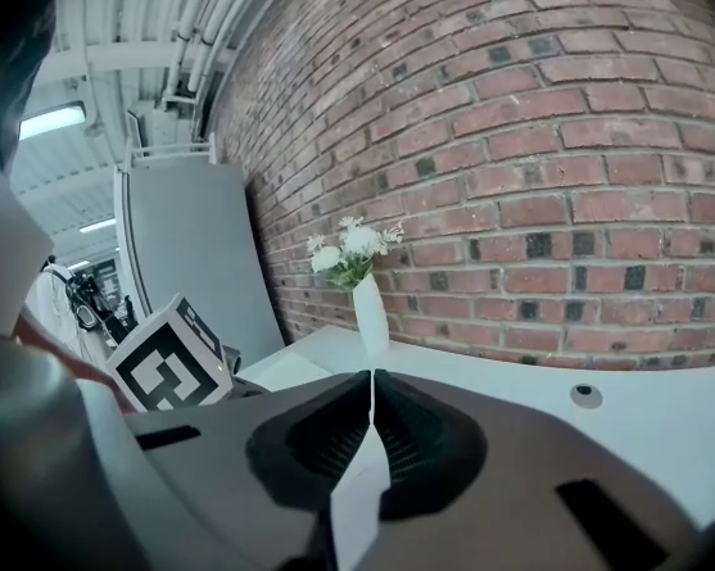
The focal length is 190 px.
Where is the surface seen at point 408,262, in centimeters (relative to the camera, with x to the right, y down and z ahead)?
(11.3, -5.1, 41.6)

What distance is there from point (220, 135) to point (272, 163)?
1.055m

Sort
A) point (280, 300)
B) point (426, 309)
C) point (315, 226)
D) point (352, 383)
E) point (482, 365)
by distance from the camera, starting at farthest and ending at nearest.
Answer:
point (280, 300)
point (315, 226)
point (426, 309)
point (482, 365)
point (352, 383)

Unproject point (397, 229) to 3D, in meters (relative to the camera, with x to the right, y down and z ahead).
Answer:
(0.086, -0.124, 0.405)

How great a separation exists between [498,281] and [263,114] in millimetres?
1038

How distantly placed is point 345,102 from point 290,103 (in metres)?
0.293

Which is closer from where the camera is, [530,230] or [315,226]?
[530,230]

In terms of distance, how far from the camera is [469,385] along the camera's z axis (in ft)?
0.981

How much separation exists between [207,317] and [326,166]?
2.389 feet

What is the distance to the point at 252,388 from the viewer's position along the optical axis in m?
0.185

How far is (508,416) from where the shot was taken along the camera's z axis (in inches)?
2.06

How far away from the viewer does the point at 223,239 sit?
2.381 ft

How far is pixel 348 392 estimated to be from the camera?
88mm

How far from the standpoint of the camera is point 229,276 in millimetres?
754

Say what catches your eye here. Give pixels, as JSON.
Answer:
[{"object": "paper", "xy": [358, 489]}]

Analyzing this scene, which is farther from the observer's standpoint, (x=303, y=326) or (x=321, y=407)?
(x=303, y=326)

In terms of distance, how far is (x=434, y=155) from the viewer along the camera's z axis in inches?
11.81

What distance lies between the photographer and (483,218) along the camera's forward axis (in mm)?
283
